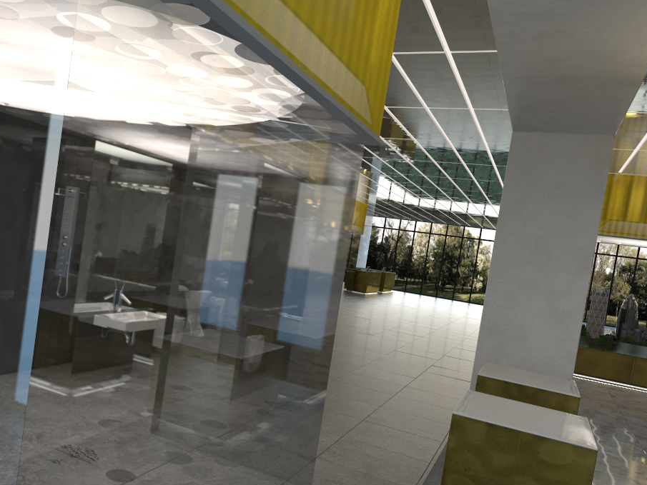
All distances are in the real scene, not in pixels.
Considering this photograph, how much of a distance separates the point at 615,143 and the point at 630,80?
703 cm

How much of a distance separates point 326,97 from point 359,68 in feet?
3.28

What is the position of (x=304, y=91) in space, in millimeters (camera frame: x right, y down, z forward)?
(-151, -1175, 4862)

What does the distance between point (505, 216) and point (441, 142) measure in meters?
5.29

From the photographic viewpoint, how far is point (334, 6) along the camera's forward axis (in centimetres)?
504

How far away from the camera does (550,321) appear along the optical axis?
12.4 metres

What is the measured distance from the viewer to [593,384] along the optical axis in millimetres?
18735

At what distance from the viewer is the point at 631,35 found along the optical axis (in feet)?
24.4

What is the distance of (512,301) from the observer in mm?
12576

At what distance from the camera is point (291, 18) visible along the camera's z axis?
4.25 metres

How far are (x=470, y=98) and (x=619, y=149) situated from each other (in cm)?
529

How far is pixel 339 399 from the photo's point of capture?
11.3 metres

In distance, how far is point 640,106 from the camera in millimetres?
12268

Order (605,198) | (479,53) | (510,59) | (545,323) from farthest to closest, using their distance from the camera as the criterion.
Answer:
(605,198) > (545,323) > (479,53) > (510,59)

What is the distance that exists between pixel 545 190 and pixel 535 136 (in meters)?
1.02

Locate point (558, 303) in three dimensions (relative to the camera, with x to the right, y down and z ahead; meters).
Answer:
(4.15, 1.14, 12.36)

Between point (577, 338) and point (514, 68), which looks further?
point (577, 338)

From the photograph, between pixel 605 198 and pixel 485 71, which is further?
pixel 605 198

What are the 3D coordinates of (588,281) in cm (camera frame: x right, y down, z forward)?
(459, 72, 1224)

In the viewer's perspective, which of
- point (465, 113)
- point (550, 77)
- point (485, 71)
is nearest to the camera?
point (550, 77)

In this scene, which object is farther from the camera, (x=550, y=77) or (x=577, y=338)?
(x=577, y=338)

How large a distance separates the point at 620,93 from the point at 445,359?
10480mm

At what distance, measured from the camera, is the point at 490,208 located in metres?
34.6
